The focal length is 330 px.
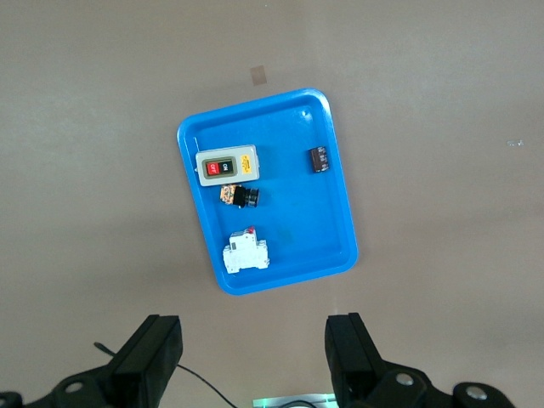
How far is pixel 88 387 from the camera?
4.88 inches

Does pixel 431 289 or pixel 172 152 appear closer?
pixel 172 152

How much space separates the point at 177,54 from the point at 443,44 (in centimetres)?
45.7

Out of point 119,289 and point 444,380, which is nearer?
point 119,289

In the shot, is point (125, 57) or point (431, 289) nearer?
point (125, 57)

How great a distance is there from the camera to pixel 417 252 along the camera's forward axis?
0.631 meters

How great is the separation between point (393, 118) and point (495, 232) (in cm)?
29.8

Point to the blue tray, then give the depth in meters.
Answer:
(277,152), 0.592 meters

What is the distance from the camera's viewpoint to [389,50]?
1.845 ft

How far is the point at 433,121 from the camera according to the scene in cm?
58.5

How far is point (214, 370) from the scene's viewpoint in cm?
67.5

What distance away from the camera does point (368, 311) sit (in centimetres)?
65.3

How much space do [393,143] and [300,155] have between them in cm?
16.8

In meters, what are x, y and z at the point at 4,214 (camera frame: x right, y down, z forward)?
(-0.506, 0.013, 0.611)

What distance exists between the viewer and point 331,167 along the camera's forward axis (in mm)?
576

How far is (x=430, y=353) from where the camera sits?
67.2 centimetres

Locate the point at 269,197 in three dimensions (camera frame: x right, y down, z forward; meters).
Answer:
(-0.010, -0.018, 0.607)

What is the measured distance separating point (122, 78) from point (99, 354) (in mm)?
543
